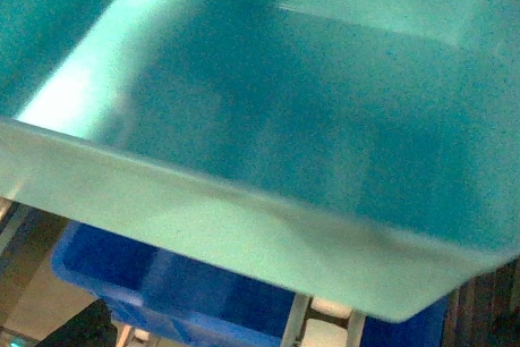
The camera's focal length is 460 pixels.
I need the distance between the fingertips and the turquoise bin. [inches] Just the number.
9.0

